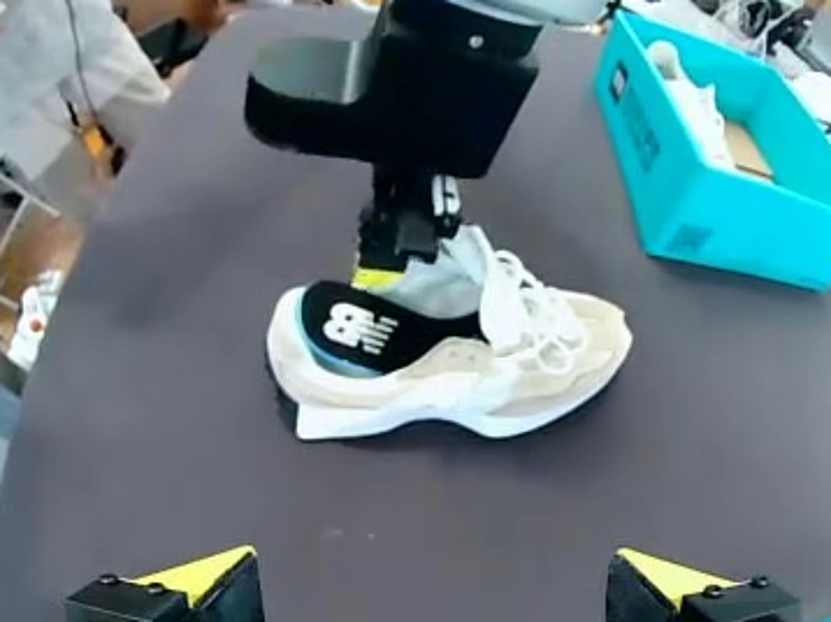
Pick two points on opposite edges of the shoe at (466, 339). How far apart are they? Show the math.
True size ≈ 24.1 cm
Edge pixels: (295, 402), (587, 296)
Apparent size = √((587 − 295)² + (402 − 296)²) = 311 px
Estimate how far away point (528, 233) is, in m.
0.488
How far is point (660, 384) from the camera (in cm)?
42.8
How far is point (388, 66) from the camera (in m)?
0.153
